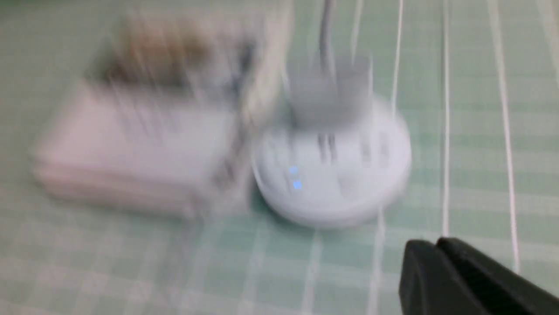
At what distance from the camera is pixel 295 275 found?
12.82 inches

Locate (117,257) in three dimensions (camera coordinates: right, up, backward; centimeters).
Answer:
(-15.9, -8.7, -37.2)

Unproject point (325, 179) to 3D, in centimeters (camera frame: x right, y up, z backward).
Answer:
(3.2, -1.2, -33.4)

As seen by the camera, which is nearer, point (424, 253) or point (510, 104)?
point (424, 253)

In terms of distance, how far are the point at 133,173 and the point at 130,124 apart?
70mm

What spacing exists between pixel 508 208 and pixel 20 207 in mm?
482

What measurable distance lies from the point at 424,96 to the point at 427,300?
343 mm

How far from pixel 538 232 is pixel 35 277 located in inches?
17.45

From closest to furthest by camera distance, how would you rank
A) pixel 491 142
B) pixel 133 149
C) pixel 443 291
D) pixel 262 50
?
1. pixel 443 291
2. pixel 491 142
3. pixel 133 149
4. pixel 262 50

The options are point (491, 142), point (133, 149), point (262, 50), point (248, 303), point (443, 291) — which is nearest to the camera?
point (443, 291)

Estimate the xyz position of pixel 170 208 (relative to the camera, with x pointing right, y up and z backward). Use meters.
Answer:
(-0.106, -0.040, -0.360)

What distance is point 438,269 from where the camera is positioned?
0.09 m

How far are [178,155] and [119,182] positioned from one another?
60mm

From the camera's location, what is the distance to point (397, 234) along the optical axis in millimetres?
327

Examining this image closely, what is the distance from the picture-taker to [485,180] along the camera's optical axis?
335 mm

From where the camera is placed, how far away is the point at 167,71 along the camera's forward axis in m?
0.46

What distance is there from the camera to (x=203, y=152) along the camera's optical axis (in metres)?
0.38

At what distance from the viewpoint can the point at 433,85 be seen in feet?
1.32

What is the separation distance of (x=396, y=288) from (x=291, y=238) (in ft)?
0.31

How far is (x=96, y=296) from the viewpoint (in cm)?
35.6

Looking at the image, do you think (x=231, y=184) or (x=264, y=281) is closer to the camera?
(x=264, y=281)

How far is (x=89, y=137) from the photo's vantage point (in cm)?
42.3

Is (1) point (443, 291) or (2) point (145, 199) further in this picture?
(2) point (145, 199)
